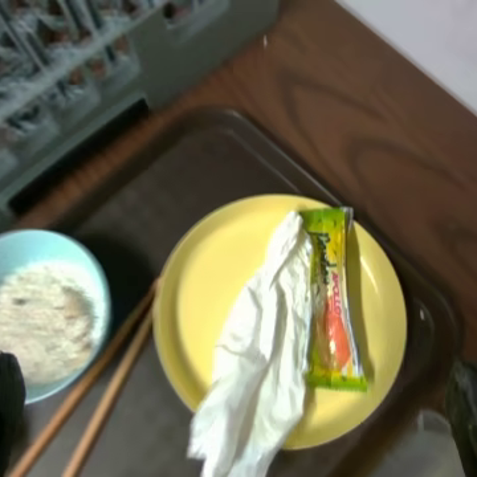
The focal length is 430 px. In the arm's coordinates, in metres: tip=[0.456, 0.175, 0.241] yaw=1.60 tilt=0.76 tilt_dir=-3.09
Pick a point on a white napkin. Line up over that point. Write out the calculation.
White napkin: pixel (249, 412)
Spot straight below the gripper: (235, 386)
Error right in the image ≈ 0.009 m
Error up in the image ≈ -0.016 m
Image right, in the arm's axes = (cos(yaw), sin(yaw)) = (cos(1.60), sin(1.60)) = (-0.029, 1.000)
Image up, in the arm's axes = (-sin(yaw), cos(yaw)) = (-1.000, -0.029)
Move = error right * image right + error up * image up = 0.009 * (-0.029, 1.000) + (-0.016) * (-1.000, -0.029) = (0.016, 0.009) m
New position = tip + move = (0.456, 0.175) + (0.016, 0.009) = (0.472, 0.184) m
Distance to move = sqrt(0.016^2 + 0.009^2) = 0.018 m
Lined up to begin with (within 0.02 m)? 0.018 < 0.02, so yes
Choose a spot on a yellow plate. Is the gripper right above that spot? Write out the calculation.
Yellow plate: pixel (216, 257)
Spot straight below the gripper: (235, 386)
Error right in the image ≈ -0.016 m
Error up in the image ≈ 0.099 m
Image right, in the arm's axes = (cos(yaw), sin(yaw)) = (cos(1.60), sin(1.60)) = (-0.029, 1.000)
Image up, in the arm's axes = (-sin(yaw), cos(yaw)) = (-1.000, -0.029)
Move = error right * image right + error up * image up = -0.016 * (-0.029, 1.000) + 0.099 * (-1.000, -0.029) = (-0.099, -0.019) m
New position = tip + move = (0.456, 0.175) + (-0.099, -0.019) = (0.357, 0.156) m
Distance to move = sqrt((-0.099)^2 + (-0.019)^2) = 0.101 m
Lined up (within 0.02 m)? 0.101 >= 0.02, so no
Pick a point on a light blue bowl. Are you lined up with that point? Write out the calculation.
Light blue bowl: pixel (13, 251)
Spot straight below the gripper: (235, 386)
Error right in the image ≈ -0.168 m
Error up in the image ≈ 0.096 m
Image right, in the arm's axes = (cos(yaw), sin(yaw)) = (cos(1.60), sin(1.60)) = (-0.029, 1.000)
Image up, in the arm's axes = (-sin(yaw), cos(yaw)) = (-1.000, -0.029)
Move = error right * image right + error up * image up = -0.168 * (-0.029, 1.000) + 0.096 * (-1.000, -0.029) = (-0.091, -0.171) m
New position = tip + move = (0.456, 0.175) + (-0.091, -0.171) = (0.365, 0.004) m
Distance to move = sqrt((-0.091)^2 + (-0.171)^2) = 0.194 m
Lined up (within 0.02 m)? 0.194 >= 0.02, so no
